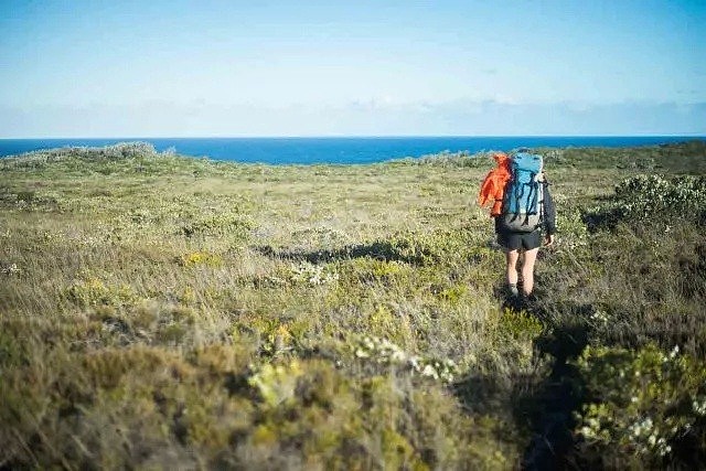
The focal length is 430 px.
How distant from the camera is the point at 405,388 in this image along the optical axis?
3785mm

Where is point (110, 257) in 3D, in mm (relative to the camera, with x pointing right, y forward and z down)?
(-5330, 9414, 486)

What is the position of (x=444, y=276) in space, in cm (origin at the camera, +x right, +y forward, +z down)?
(160, 754, 72)

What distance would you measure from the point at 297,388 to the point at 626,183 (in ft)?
54.9

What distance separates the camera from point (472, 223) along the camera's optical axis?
1382 cm

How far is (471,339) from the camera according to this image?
5.11m

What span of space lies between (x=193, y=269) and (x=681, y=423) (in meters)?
7.55

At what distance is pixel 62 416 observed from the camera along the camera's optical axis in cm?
320

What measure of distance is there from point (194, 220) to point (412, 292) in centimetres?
1247

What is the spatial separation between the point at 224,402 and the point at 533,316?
13.8 ft

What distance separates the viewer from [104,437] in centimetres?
283

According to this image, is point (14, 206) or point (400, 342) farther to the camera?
point (14, 206)

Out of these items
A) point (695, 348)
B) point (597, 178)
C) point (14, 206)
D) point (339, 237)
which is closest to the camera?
point (695, 348)

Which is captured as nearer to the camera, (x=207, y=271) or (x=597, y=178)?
(x=207, y=271)

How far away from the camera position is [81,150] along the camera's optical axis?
54719mm

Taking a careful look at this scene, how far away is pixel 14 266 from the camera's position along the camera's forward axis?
8.43 meters

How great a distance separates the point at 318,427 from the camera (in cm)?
297

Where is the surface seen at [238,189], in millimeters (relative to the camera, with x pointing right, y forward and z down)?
(-8388, 31422, -3404)

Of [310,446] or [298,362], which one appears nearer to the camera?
[310,446]

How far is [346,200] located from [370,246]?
14319 mm

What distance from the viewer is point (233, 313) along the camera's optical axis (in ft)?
20.0

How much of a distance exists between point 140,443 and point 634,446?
3813 mm

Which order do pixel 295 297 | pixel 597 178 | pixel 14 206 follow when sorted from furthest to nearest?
pixel 597 178 → pixel 14 206 → pixel 295 297
